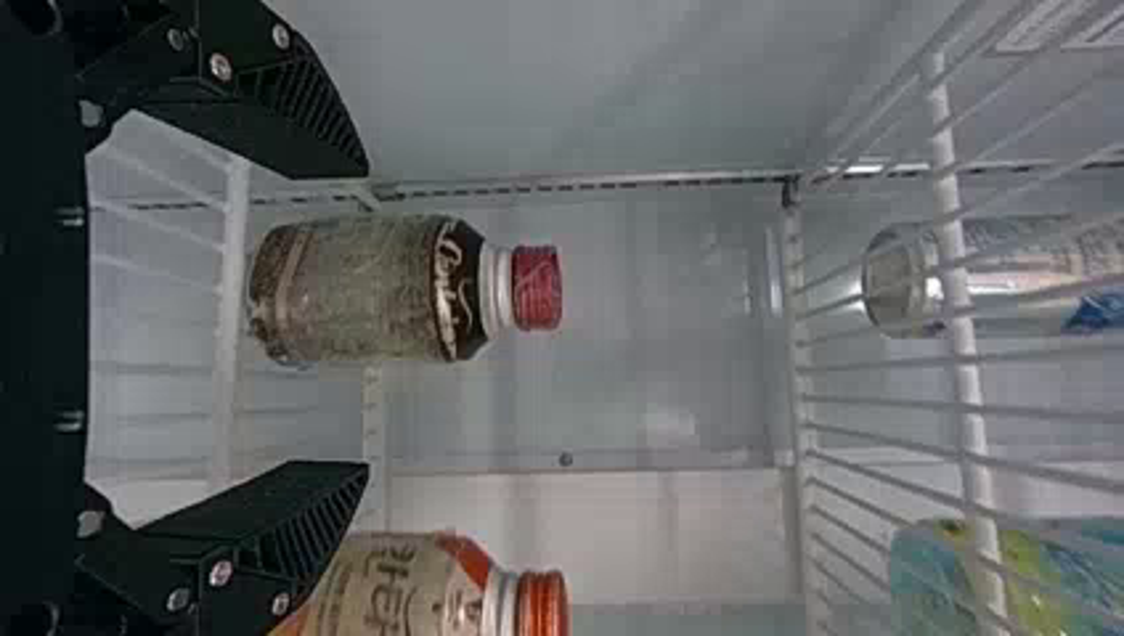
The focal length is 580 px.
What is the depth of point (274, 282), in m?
0.236
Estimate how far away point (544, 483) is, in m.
0.379
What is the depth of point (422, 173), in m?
0.360
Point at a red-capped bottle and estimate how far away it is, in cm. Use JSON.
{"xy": [377, 287], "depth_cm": 23.0}
